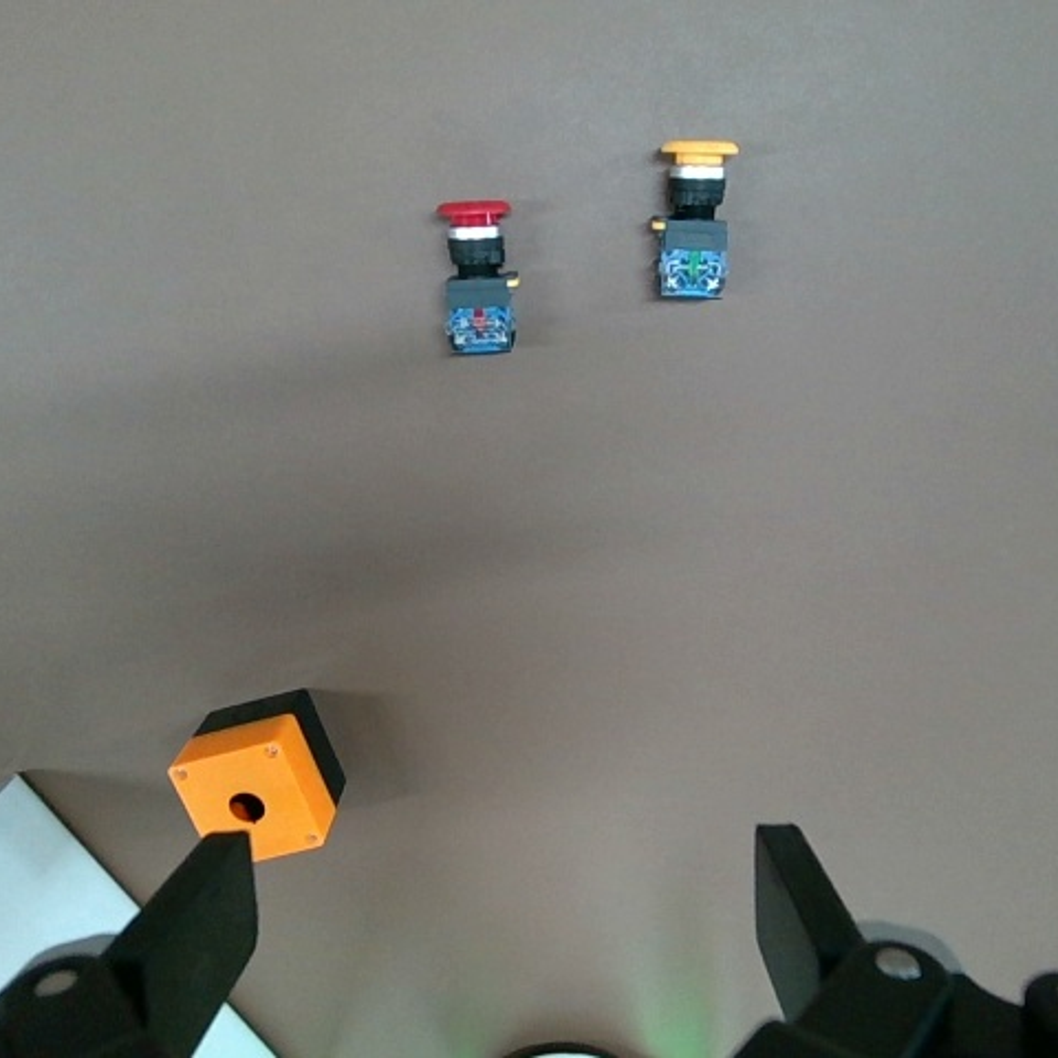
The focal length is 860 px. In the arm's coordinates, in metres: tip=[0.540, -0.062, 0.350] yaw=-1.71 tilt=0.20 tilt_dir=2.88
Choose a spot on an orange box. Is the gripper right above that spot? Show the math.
Orange box: at (258, 772)
Spot straight below the gripper: (550, 443)
Error right in the image ~ -0.175 m
Error up in the image ~ -0.185 m
Image right, in the arm's axes = (cos(yaw), sin(yaw)) = (cos(-1.71), sin(-1.71)) = (-0.139, -0.990)
Image up, in the arm's axes = (-sin(yaw), cos(yaw)) = (0.990, -0.139)
Move = error right * image right + error up * image up = -0.175 * (-0.139, -0.990) + (-0.185) * (0.990, -0.139) = (-0.159, 0.199) m
Target = tip + move = (0.540, -0.062) + (-0.159, 0.199) = (0.381, 0.137) m
Distance to move = sqrt((-0.159)**2 + 0.199**2) = 0.255 m
Lined up (within 0.02 m)? 0.255 >= 0.02, so no
